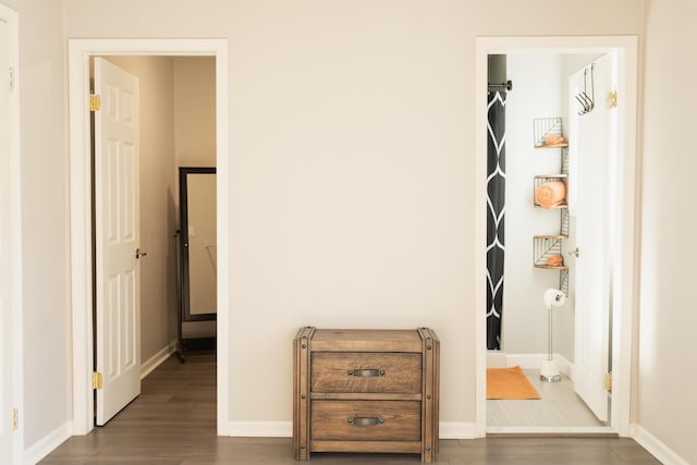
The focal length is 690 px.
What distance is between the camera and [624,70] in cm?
375

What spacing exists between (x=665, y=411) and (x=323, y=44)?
259 cm

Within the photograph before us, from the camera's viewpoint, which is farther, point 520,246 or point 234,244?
point 520,246

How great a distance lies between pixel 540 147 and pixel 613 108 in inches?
55.3

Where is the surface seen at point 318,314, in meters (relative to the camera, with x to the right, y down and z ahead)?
(-0.17, 0.45, 3.83)

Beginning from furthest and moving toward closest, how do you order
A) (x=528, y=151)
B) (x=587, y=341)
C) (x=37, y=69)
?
(x=528, y=151)
(x=587, y=341)
(x=37, y=69)

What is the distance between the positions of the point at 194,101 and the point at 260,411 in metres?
3.16

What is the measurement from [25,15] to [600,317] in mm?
3466

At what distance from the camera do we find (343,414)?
349cm

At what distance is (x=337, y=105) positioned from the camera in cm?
379

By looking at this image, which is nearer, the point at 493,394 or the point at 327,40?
the point at 327,40

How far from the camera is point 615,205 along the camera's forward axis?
3.83 metres

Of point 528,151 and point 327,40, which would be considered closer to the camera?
point 327,40

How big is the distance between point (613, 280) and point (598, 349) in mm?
467

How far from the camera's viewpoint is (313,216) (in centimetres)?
382

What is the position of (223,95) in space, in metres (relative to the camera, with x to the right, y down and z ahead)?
(-0.68, -0.75, 3.78)

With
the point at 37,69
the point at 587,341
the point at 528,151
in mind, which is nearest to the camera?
the point at 37,69

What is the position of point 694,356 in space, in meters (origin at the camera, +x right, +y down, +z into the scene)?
(1.58, 0.57, 3.17)

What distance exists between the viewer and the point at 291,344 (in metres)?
3.84

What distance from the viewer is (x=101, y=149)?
3949 mm

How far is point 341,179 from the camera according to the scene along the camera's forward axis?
3814mm

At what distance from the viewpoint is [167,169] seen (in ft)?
19.1

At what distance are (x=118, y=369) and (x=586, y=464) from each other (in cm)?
271
